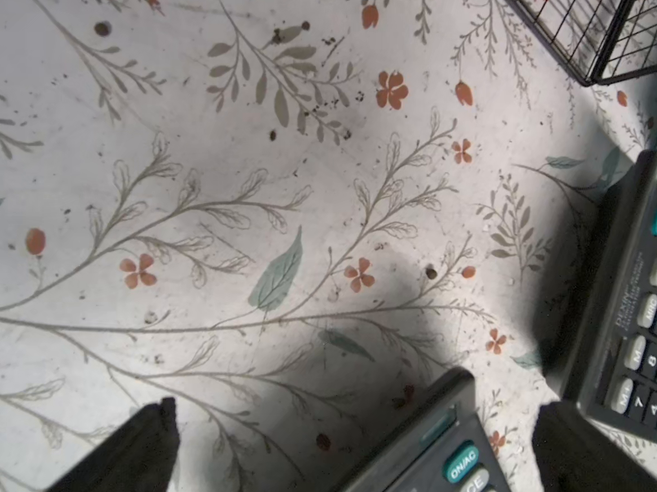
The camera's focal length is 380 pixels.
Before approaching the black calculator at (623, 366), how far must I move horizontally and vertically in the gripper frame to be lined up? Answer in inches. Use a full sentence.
The in-plane displacement from the gripper axis to the black calculator at (623, 366) amounts to 5.5 inches right and 2.6 inches down.
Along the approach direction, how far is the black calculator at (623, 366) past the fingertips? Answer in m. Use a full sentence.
Along the tool axis, the black calculator at (623, 366) sits beyond the tool tip by 0.076 metres.
